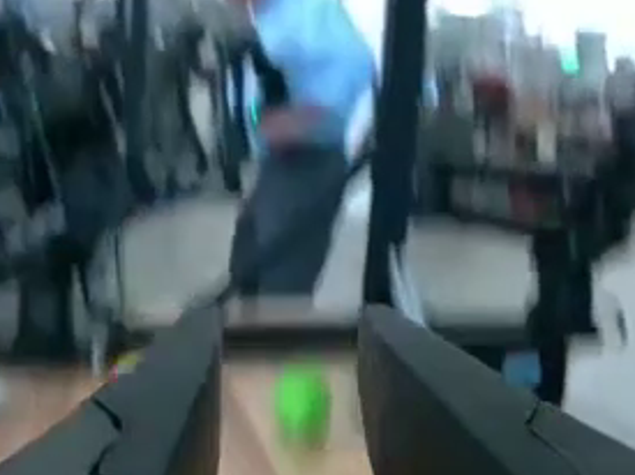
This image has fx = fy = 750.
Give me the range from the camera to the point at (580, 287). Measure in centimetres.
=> Relative to the camera, the point at (580, 287) sits at a depth of 89.7 centimetres.
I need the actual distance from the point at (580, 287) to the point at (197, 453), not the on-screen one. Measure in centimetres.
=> A string stretched from the point at (580, 287) to the point at (197, 453) would measure 87.4 centimetres.
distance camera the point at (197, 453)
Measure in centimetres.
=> The point at (197, 453) sits 8.0 centimetres from the camera.
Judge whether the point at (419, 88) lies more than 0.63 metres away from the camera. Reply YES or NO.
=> YES
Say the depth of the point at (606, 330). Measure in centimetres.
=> The point at (606, 330) sits 95.4 centimetres from the camera.
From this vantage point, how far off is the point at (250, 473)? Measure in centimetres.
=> From the viewpoint of this photo, the point at (250, 473) is 55.3 centimetres away.
